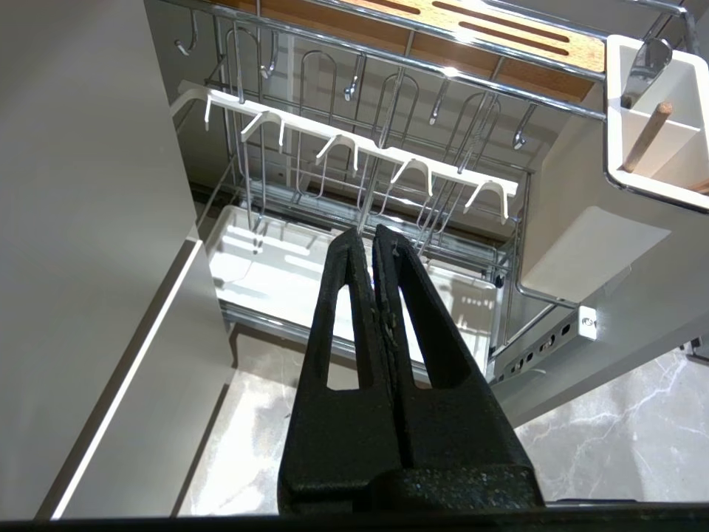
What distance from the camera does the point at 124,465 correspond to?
15.32 inches

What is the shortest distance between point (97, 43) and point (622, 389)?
95.8 centimetres

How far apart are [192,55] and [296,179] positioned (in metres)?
0.326

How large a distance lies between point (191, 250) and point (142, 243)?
9.7cm

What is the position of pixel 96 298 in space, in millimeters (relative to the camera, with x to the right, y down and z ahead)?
(-156, 19, 280)

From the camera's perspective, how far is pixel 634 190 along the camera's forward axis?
0.308 metres

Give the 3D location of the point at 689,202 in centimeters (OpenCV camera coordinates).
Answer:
(20.5, -3.9, 30.3)

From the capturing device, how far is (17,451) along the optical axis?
0.801 ft

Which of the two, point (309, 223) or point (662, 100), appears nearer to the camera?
point (662, 100)

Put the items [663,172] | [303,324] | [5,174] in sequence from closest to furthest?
[5,174] → [663,172] → [303,324]

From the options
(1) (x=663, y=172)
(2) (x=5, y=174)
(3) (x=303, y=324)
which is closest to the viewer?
(2) (x=5, y=174)

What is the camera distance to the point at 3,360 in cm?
21.4

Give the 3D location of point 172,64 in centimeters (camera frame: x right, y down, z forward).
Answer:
(-15.6, -17.2, 40.2)

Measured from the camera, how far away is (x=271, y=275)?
69.4cm

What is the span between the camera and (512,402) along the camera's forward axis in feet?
2.160

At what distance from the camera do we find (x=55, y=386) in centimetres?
26.3

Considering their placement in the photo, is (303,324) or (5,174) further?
(303,324)

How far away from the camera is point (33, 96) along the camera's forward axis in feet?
0.617

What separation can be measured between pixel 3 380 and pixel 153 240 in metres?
0.143

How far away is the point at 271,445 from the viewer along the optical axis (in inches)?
29.97

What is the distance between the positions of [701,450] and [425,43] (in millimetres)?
866

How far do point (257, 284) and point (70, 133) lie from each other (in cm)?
47.5

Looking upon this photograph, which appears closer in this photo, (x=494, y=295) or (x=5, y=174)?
(x=5, y=174)
